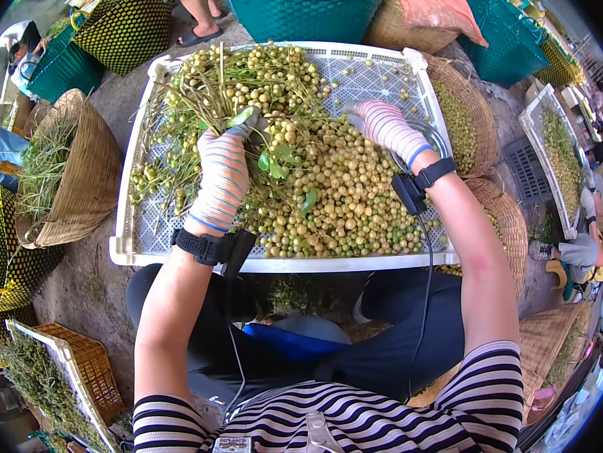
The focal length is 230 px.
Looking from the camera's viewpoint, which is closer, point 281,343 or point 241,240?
point 241,240

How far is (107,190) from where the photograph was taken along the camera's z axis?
0.602 metres

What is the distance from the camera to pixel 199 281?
25.4 centimetres

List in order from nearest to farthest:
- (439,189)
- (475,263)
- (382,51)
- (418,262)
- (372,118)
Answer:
(475,263) → (439,189) → (372,118) → (418,262) → (382,51)

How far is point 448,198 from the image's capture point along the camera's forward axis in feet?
0.894

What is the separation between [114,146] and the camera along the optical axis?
64.0cm

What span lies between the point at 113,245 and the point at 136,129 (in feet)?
1.017

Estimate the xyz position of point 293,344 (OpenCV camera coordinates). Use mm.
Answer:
(-17, 285, 511)

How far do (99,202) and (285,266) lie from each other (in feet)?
2.302

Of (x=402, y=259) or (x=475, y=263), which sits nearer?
(x=475, y=263)

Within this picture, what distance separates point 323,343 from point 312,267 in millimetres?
228

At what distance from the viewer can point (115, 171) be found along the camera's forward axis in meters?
0.636

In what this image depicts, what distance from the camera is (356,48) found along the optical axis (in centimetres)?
50.7

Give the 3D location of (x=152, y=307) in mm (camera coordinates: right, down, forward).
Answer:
(-174, 96, 220)

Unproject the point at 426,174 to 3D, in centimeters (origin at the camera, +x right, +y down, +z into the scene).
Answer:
(17.7, -7.1, 28.7)

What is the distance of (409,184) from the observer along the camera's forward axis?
318 mm

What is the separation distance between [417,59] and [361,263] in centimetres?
60.4

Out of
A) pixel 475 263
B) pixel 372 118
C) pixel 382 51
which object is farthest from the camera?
pixel 382 51

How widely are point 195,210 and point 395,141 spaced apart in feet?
0.981

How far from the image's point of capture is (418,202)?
322mm

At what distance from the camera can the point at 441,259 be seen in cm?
44.0

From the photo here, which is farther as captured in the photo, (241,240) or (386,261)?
(386,261)

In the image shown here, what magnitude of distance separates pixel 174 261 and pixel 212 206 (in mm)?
80
